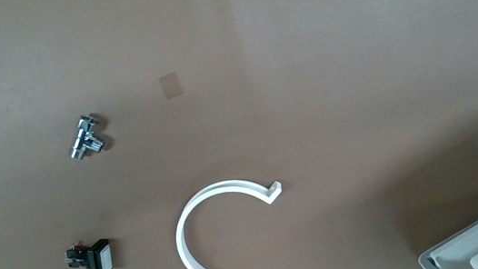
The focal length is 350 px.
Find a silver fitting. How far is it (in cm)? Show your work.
Position in the image: (85, 141)
Edge pixels: (77, 136), (103, 143)
Apparent size = sqrt((103 - 77)^2 + (143 - 136)^2) = 27 px
True size: about 3.4 cm
Distance = focal length * true size / apparent size = 350 * 3.4 / 27 = 44.1 cm
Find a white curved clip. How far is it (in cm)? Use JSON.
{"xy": [231, 186], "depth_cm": 47.7}
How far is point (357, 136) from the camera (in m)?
0.463
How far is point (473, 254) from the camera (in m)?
0.484
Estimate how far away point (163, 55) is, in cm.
43.6
